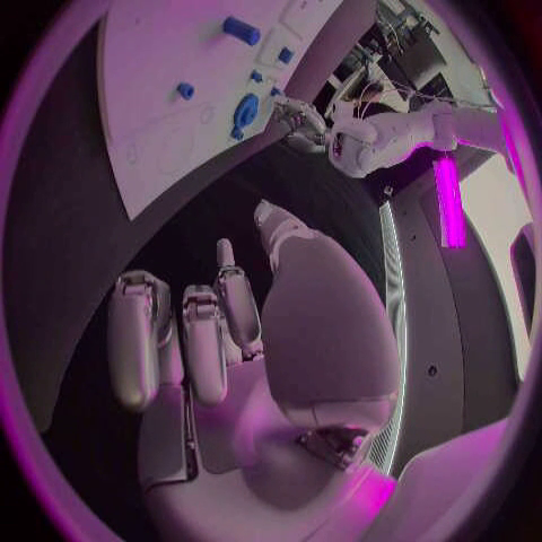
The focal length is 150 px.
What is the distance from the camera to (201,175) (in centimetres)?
28.4

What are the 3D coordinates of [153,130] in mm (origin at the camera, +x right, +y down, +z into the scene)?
(-122, -121, 110)

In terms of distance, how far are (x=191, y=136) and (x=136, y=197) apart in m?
0.102

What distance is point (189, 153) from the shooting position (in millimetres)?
191

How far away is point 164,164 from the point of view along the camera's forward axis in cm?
16.0

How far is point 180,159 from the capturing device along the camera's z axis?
0.183 m

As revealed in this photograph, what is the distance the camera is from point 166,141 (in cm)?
13.8

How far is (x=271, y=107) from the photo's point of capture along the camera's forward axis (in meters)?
0.296

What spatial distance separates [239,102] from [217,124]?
0.177ft

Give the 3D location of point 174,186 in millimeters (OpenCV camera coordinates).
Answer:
(-163, -119, 225)

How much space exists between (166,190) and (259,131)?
28.2 centimetres

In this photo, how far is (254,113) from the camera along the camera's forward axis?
0.757ft

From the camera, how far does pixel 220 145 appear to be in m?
0.252

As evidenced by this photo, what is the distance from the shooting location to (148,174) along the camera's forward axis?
0.144 m

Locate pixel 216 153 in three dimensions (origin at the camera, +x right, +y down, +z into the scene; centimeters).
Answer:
(-10.0, -18.8, 25.8)

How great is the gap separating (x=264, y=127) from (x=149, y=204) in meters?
0.340

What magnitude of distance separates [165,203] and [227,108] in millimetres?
170
